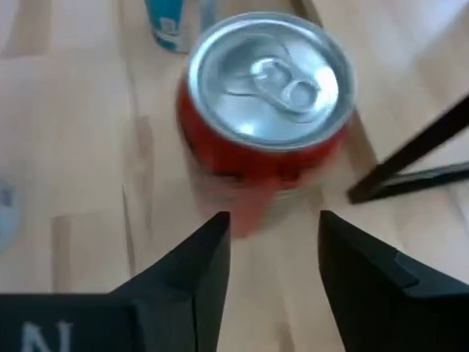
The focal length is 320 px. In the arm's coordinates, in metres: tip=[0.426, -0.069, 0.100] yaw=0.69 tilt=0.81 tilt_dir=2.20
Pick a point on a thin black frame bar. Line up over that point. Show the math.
Thin black frame bar: pixel (459, 116)
Where the gripper would land: (255, 270)
Offset right in the image ≈ 0.069 m
Offset up in the image ≈ 0.041 m
Image right, in the arm's axes = (cos(yaw), sin(yaw)) = (cos(0.69), sin(0.69)) = (0.771, 0.637)
Image up, in the arm's axes = (-sin(yaw), cos(yaw)) = (-0.637, 0.771)
Move = offset right × image right + offset up × image up = 0.069 × (0.771, 0.637) + 0.041 × (-0.637, 0.771) = (0.027, 0.076) m
Target = tip + move = (0.426, -0.069) + (0.027, 0.076) = (0.453, 0.007) m
Distance to move = √(0.027² + 0.076²) = 0.081 m
Lined up before moving (within 0.02 m)? 0.081 ≥ 0.02, so no
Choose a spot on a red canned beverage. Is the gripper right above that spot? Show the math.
Red canned beverage: pixel (266, 98)
Where the gripper would land: (255, 270)
Offset right in the image ≈ -0.007 m (measured parallel to the ground, though from here the point appears right of the landing spot)
Offset up in the image ≈ 0.033 m
Image right, in the arm's axes = (cos(yaw), sin(yaw)) = (cos(0.69), sin(0.69)) = (0.771, 0.637)
Image up, in the arm's axes = (-sin(yaw), cos(yaw)) = (-0.637, 0.771)
Move = offset right × image right + offset up × image up = -0.007 × (0.771, 0.637) + 0.033 × (-0.637, 0.771) = (-0.026, 0.021) m
Target = tip + move = (0.426, -0.069) + (-0.026, 0.021) = (0.400, -0.048) m
Distance to move = √((-0.026)² + 0.021²) = 0.033 m
Lined up (within 0.02 m)? 0.033 ≥ 0.02, so no
